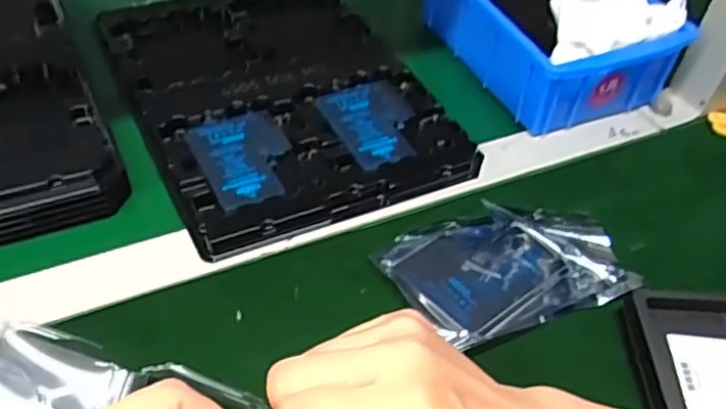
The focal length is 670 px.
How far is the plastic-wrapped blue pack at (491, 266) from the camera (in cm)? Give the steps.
Edge pixels: (373, 257), (640, 285)
Physical size ≈ 16.9 cm
Size in pixels = √((640 − 373)² + (285 − 257)²) = 268 px
Distance = focal length × physical size ÷ size in pixels = 670 × 16.9 ÷ 268 = 42.2 cm
